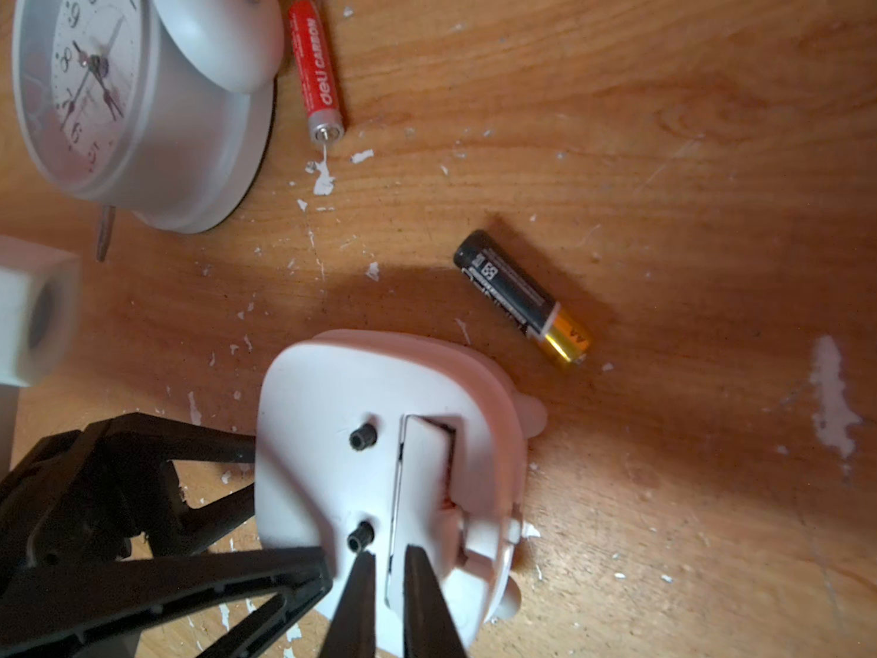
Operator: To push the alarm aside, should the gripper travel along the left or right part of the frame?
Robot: left
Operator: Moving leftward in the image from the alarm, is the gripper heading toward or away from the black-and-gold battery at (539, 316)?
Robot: away from
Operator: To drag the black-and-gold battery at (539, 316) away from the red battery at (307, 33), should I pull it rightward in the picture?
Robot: yes
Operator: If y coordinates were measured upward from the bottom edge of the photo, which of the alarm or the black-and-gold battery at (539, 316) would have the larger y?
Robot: the alarm
